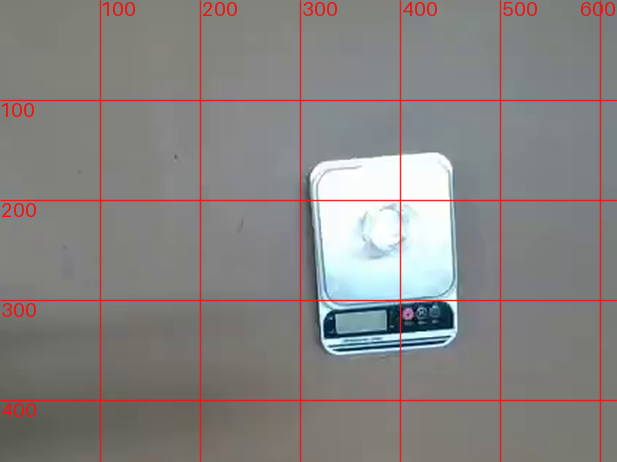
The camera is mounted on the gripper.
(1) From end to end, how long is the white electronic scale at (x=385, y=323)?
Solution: about 20.3 cm
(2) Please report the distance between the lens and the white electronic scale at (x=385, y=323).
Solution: about 60.8 cm
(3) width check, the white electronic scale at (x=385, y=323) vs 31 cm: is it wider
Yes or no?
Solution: no
